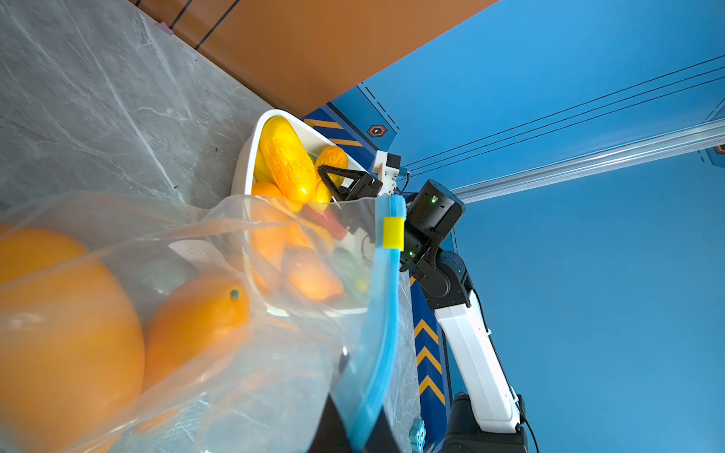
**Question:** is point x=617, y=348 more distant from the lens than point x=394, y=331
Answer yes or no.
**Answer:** Yes.

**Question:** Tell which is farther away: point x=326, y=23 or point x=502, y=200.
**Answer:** Point x=502, y=200.

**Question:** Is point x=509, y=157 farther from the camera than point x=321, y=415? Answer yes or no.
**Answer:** Yes.

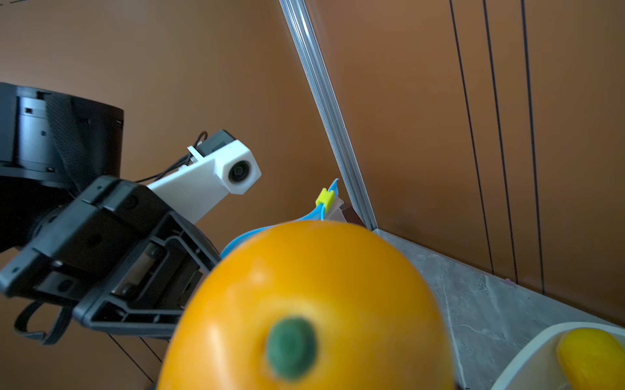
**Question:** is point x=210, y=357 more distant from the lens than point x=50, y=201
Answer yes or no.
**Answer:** No.

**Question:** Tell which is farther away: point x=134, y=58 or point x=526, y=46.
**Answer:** Point x=134, y=58.

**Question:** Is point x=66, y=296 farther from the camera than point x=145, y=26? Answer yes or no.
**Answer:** No.

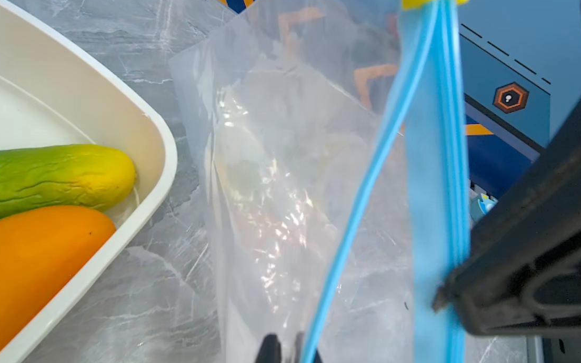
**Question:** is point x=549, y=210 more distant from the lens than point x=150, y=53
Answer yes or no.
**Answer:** No.

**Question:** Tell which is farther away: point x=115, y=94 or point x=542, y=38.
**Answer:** Point x=542, y=38.

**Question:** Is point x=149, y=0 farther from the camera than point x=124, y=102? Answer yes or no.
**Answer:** Yes.

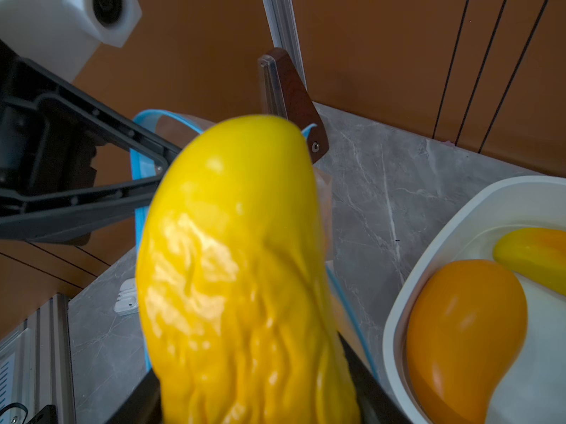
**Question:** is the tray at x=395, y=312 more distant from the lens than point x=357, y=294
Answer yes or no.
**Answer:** No.

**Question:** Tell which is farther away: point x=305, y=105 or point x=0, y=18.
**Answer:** Point x=305, y=105.

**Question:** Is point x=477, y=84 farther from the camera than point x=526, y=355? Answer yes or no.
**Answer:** Yes.

